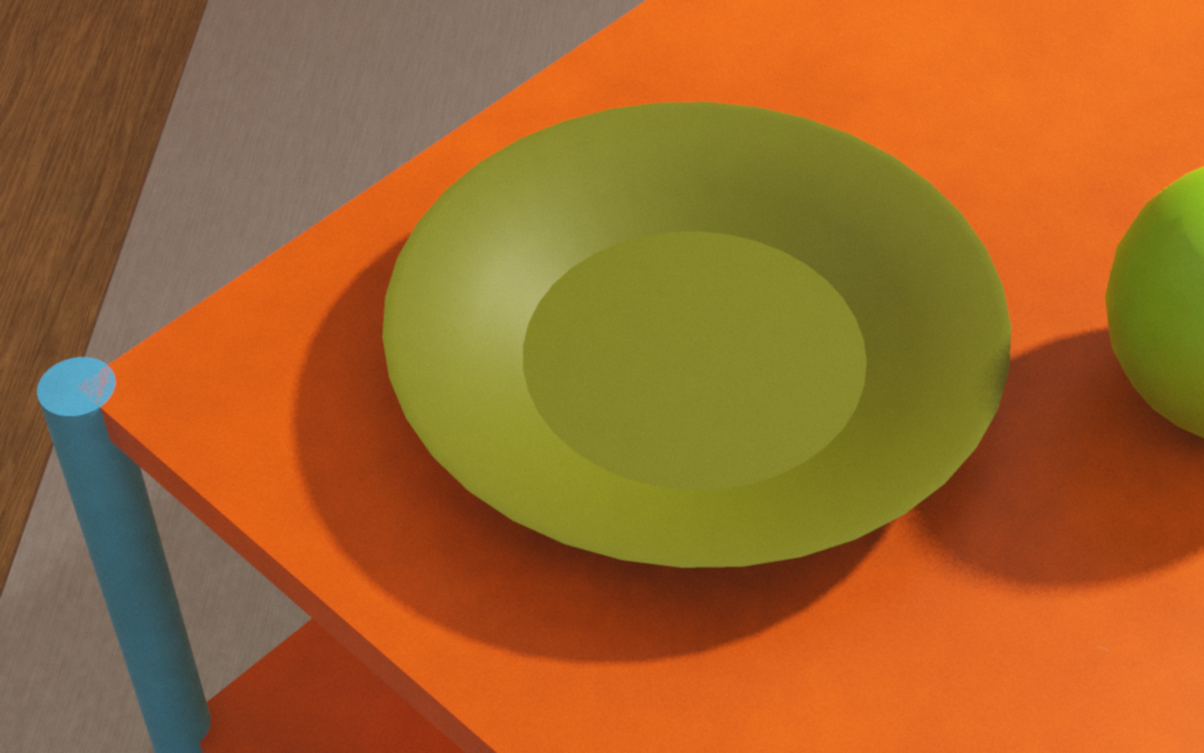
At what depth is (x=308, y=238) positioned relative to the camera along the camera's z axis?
563mm

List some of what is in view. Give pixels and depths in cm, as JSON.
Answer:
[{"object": "plate", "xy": [697, 334], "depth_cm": 53.4}]

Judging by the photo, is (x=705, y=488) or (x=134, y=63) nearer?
(x=705, y=488)

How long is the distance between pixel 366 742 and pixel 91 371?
175 mm

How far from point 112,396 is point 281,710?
0.546ft

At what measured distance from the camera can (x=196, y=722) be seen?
0.642m

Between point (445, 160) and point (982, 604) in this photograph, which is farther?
point (445, 160)

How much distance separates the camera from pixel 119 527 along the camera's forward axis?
0.560 meters

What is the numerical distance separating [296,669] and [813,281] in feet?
0.753

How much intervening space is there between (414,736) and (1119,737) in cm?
26.0

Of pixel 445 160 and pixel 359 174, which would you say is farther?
pixel 359 174

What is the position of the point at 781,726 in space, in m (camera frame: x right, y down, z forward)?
(0.040, 0.078, 0.463)

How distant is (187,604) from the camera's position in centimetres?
70.0

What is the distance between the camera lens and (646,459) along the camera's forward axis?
0.507 metres

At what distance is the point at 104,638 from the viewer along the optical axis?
691 mm

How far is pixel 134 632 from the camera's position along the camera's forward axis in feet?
1.959

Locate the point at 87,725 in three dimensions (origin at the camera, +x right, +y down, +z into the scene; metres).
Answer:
(-0.167, 0.113, 0.669)

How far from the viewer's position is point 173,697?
626 millimetres
